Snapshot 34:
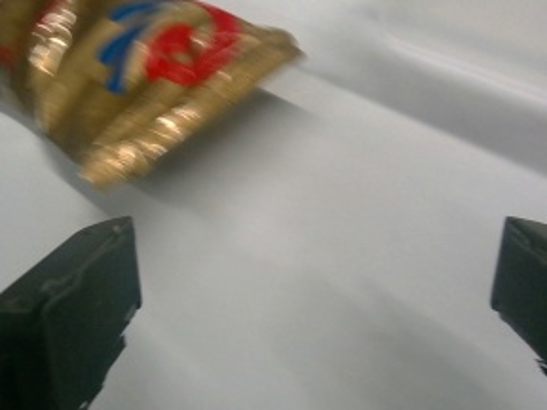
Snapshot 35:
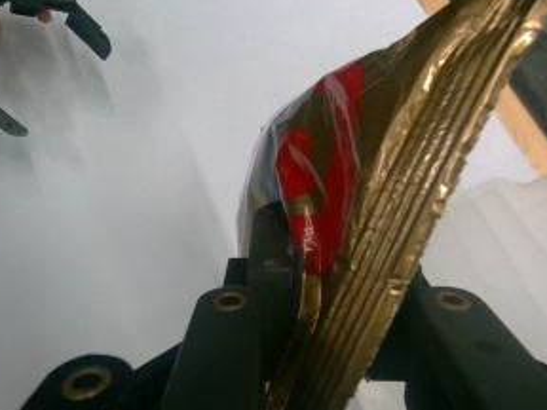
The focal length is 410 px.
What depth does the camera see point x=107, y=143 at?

35.5 cm

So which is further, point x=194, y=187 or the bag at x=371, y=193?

point x=194, y=187

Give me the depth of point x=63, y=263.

31.2 cm

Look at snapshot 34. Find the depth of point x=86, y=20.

16.9 cm

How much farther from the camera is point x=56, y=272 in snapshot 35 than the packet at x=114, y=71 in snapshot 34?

15.9 cm

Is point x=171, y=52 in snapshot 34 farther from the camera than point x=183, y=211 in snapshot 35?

no

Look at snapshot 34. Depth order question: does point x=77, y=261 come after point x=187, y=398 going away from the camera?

no

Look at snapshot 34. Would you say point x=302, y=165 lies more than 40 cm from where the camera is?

no

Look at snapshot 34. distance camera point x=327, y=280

14.1 cm

